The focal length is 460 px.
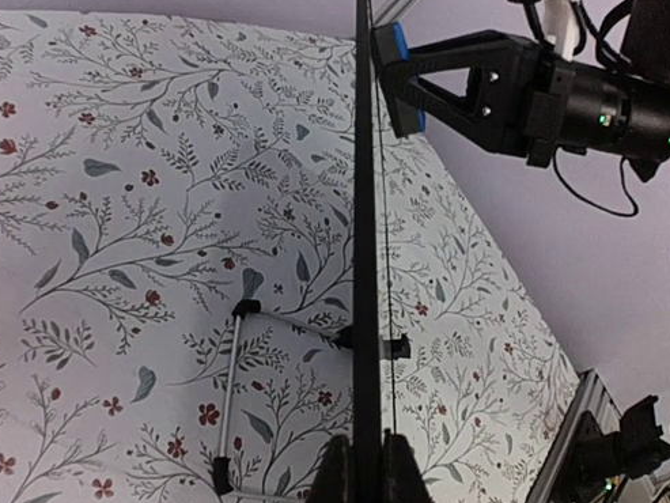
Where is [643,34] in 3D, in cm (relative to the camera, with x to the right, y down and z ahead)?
(19.1, -13.2, 22.0)

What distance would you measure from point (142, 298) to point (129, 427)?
0.09m

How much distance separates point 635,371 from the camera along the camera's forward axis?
0.64m

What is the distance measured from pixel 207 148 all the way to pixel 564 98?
325 millimetres

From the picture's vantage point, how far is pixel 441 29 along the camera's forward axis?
2.344 feet

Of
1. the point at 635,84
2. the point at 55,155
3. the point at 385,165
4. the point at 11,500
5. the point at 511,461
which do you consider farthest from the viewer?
the point at 385,165

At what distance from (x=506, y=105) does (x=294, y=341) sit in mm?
249

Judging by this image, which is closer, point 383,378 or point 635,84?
point 635,84

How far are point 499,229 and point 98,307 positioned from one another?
0.63 meters

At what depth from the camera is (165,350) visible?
31.0cm

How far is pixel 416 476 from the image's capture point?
77mm

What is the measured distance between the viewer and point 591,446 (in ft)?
1.70

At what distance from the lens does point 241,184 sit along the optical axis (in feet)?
1.42

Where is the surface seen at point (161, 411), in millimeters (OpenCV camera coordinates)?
(-117, 108, 286)

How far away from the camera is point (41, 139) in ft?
1.04

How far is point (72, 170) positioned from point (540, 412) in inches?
23.28

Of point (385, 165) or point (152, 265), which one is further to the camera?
point (385, 165)

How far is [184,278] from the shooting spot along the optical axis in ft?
1.14

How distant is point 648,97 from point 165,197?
0.37m

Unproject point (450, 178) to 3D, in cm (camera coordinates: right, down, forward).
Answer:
(18.3, -11.5, 71.4)

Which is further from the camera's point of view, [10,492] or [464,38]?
[464,38]

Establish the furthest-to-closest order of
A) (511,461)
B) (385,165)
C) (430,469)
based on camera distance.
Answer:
(385,165) → (511,461) → (430,469)

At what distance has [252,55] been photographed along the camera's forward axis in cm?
55.2
